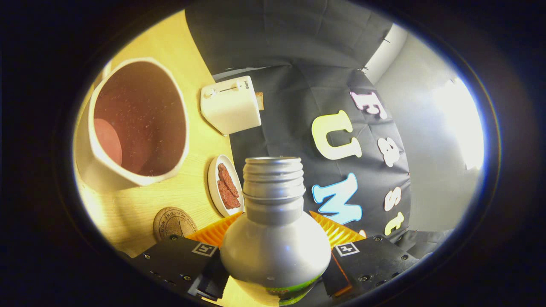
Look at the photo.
the bottle @ (275, 230) vs the toaster @ (230, 104) nearer - The bottle
distance from the bottle @ (275, 230) to the small plate @ (215, 187) - 285 mm
deeper of the table @ (187, 187) and the small plate @ (215, 187) - The small plate
farther of the spot at (231, 239) and the round coaster @ (172, 224) - The round coaster @ (172, 224)
